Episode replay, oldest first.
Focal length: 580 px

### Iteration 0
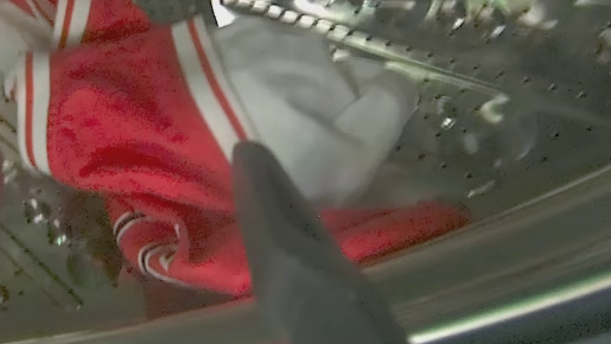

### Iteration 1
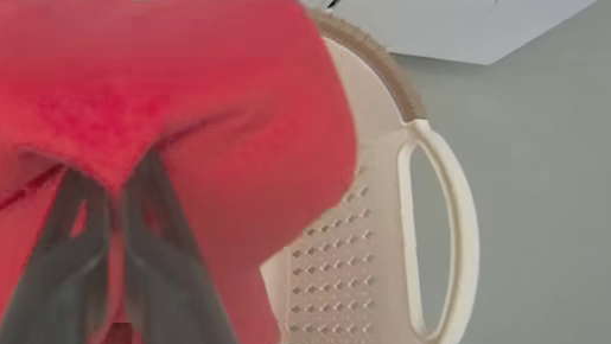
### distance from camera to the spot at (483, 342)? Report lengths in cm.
49.0 cm

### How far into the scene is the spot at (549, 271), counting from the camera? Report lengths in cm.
53.0 cm

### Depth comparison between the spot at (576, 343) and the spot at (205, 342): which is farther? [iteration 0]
the spot at (205, 342)

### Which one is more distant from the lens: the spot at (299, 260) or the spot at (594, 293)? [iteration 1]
the spot at (594, 293)

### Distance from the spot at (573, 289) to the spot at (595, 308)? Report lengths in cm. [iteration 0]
0.5 cm

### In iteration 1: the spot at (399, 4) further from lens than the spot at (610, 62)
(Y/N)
N

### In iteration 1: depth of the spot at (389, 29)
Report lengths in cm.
45.9 cm

